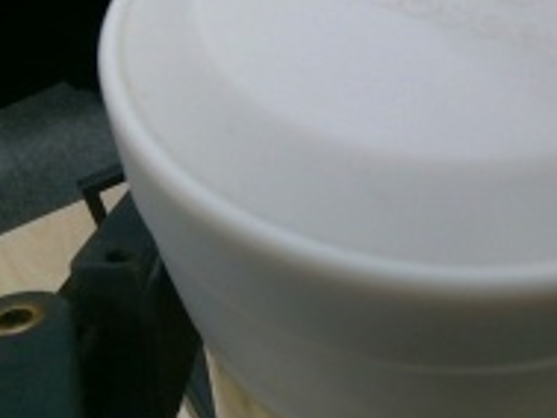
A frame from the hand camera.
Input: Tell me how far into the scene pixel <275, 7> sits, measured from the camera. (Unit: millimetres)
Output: It's about 61 mm away.
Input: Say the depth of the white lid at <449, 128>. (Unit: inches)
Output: The depth is 2.0 in.
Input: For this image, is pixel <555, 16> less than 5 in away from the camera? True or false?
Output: true
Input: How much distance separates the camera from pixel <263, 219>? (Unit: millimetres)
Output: Somewhere near 48 mm.
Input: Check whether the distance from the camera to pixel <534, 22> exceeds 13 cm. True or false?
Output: false
